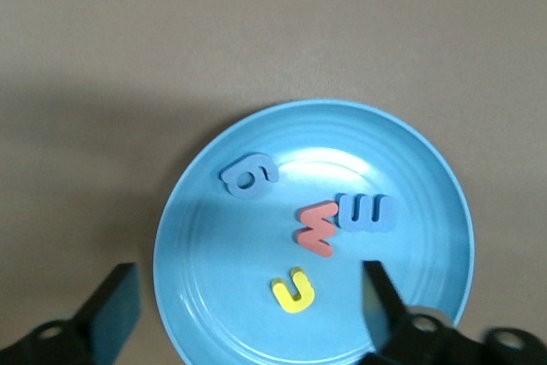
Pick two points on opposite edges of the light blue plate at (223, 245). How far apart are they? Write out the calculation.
Real size ≈ 19.6 cm
Opposite edges: (157, 234), (472, 234)
Apparent size = 472 − 157 = 315 px
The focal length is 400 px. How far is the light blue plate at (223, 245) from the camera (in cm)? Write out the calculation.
Depth = focal length × real size ÷ apparent size = 400 × 19.6 ÷ 315 = 24.9 cm
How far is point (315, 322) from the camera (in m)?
0.261
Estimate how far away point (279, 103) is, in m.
0.259
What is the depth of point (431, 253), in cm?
26.6
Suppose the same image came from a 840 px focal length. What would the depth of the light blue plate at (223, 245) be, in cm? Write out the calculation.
Depth = focal length × real size ÷ apparent size = 840 × 19.6 ÷ 315 = 52.3 cm
